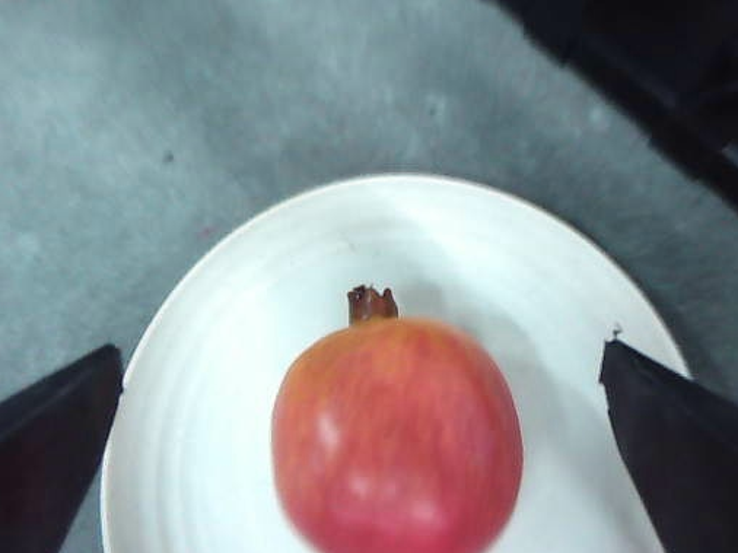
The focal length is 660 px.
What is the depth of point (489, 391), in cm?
18.4
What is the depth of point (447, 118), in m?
0.280
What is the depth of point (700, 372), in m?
0.231
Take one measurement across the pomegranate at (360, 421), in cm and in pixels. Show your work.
Physical size ≈ 7.0 cm
Endpoints: (272, 421), (518, 421)
Size in the image = 518 − 272 = 246 px
